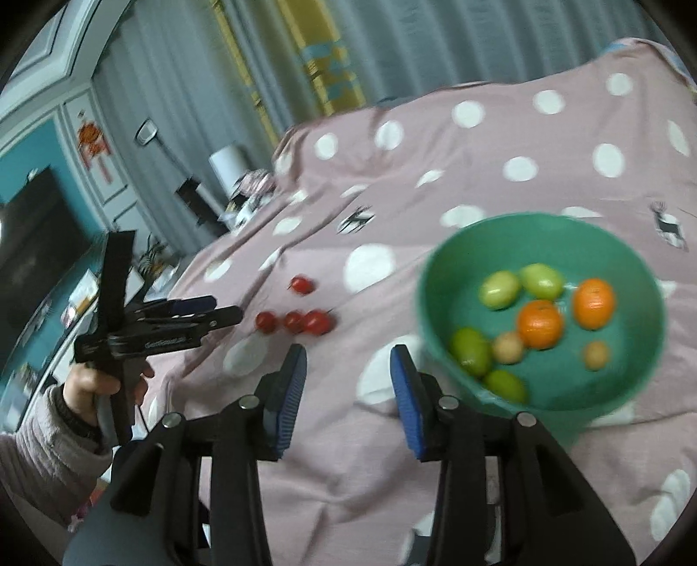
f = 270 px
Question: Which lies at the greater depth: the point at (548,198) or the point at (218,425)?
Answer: The point at (548,198) is farther.

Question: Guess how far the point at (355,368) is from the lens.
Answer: It's 243 mm away.

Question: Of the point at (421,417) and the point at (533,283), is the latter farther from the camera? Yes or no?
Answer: Yes.

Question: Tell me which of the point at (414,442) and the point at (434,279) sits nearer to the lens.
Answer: The point at (414,442) is nearer.

